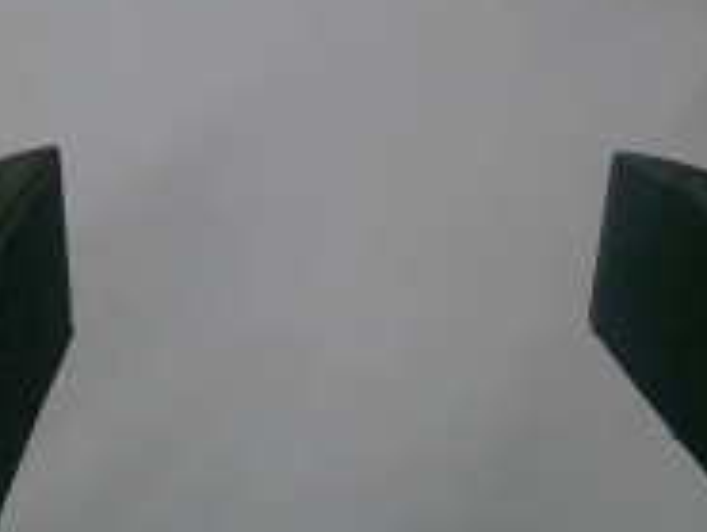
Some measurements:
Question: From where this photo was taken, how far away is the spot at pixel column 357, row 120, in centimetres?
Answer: 21.9

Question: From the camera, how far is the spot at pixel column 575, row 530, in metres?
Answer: 0.195

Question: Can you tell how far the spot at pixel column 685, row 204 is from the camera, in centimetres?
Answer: 9.1

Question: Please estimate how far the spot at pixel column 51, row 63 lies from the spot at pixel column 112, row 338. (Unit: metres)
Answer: 0.072

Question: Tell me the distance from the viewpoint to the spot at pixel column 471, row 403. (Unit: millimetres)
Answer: 198

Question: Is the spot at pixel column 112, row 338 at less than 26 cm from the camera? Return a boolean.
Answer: true

